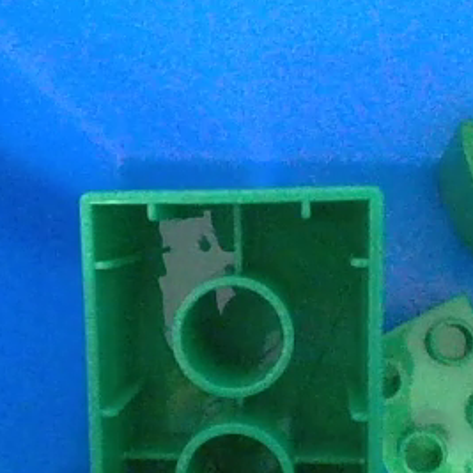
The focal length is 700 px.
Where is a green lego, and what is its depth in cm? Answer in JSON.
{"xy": [234, 303], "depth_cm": 8.3}
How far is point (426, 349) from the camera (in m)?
0.148
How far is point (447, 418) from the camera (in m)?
0.145
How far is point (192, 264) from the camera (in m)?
0.085
